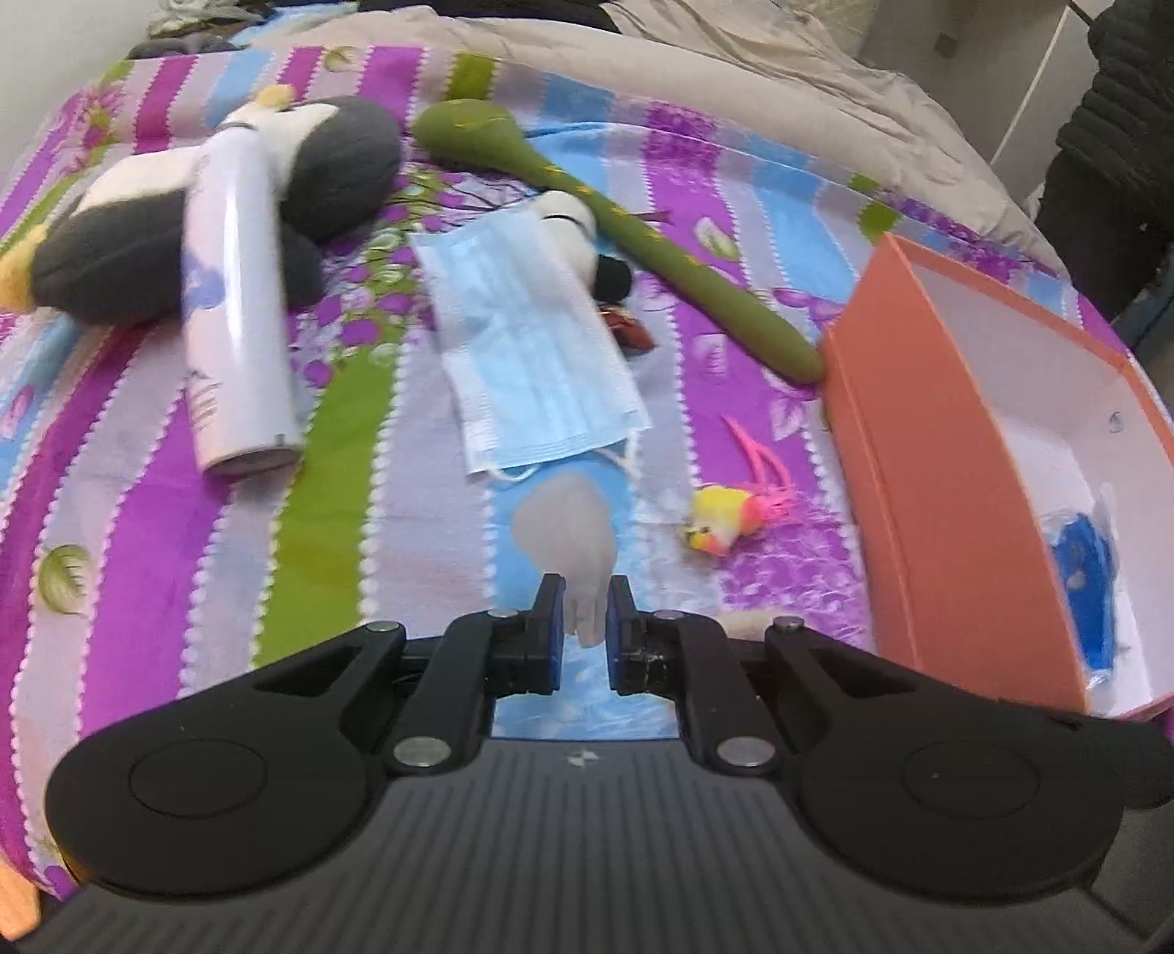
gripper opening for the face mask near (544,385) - 9.9 centimeters.
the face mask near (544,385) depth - 31.0 centimeters.
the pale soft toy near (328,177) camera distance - 31.3 centimeters.
